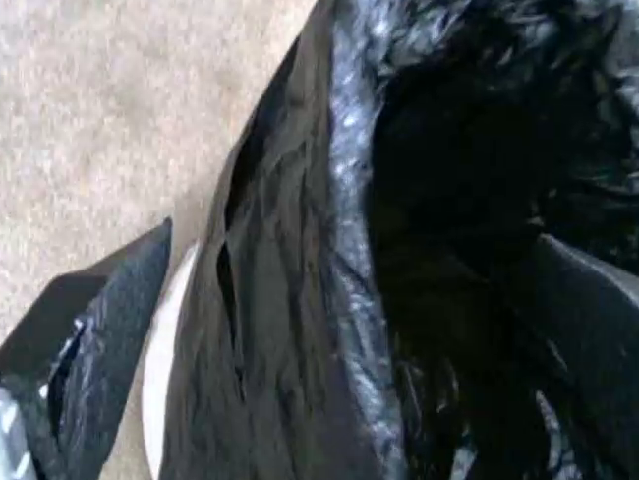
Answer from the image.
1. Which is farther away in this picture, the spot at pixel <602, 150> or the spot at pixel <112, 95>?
spot at pixel <112, 95>
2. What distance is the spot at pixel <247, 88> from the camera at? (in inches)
17.3
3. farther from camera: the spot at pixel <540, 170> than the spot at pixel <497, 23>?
yes
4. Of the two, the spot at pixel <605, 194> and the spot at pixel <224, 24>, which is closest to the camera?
spot at pixel <605, 194>
